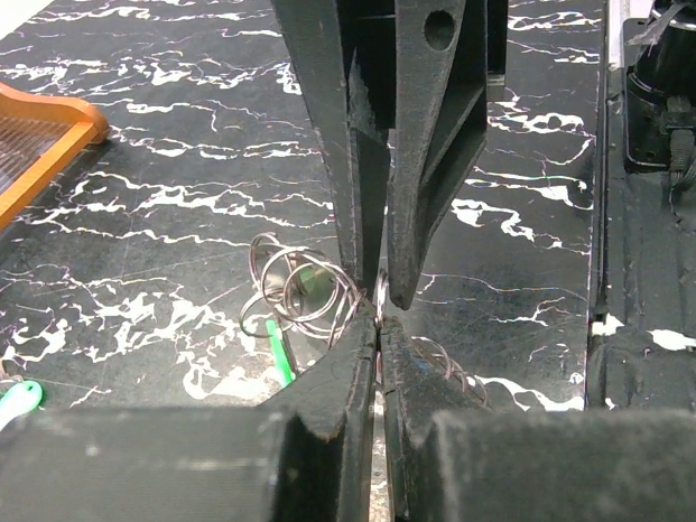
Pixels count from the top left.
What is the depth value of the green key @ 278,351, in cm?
Roughly 28.1 cm.
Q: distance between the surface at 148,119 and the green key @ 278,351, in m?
Roughly 0.297 m.
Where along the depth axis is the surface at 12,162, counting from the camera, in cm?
Roughly 42.2 cm.
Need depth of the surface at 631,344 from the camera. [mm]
Roughly 248 mm.
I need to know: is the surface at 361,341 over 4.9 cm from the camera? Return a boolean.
True
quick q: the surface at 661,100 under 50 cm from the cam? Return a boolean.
True
